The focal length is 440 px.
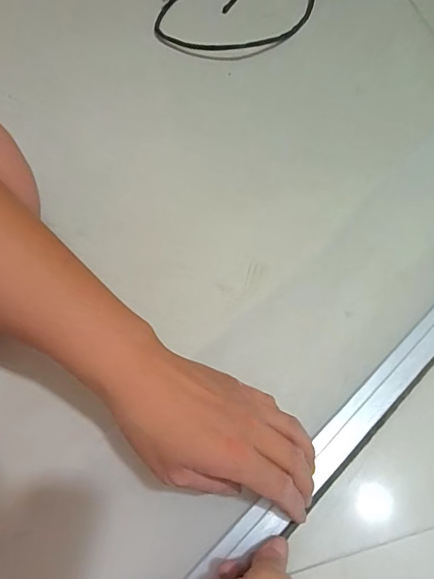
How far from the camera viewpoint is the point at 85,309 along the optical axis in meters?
0.267

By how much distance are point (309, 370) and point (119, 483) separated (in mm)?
170

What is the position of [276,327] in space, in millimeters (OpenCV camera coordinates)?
(53, 33, 380)

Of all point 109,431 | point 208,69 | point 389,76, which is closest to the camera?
point 109,431

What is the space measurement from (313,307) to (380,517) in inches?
6.84

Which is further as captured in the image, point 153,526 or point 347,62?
point 347,62

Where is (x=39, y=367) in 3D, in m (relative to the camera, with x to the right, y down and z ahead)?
(-0.144, 0.064, 0.370)

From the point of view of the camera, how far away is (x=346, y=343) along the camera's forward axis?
0.368 meters

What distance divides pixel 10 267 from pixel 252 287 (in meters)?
0.208

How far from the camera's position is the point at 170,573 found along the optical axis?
0.988ft

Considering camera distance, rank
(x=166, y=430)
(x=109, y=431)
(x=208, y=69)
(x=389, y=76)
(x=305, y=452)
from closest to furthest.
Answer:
(x=166, y=430) → (x=305, y=452) → (x=109, y=431) → (x=389, y=76) → (x=208, y=69)

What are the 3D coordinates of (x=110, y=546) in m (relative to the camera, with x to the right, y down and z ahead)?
(-0.074, 0.181, 0.314)

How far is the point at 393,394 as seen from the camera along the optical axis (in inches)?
13.34

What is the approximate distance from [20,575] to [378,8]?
2.347ft

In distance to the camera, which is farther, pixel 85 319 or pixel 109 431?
pixel 109 431

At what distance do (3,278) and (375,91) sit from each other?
1.432ft

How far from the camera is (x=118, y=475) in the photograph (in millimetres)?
337

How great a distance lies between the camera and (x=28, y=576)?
31.2cm

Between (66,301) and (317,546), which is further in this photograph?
(317,546)

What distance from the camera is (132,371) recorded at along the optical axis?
26.3cm

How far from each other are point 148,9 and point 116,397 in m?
0.584

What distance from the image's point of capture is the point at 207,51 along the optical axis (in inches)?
21.20

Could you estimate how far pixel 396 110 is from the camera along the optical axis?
1.539 ft
